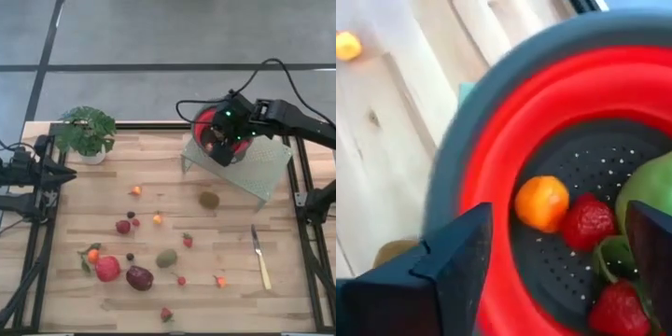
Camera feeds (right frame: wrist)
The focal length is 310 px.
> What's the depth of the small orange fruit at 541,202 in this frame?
16.9 cm
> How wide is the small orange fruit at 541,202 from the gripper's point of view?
3.0 cm
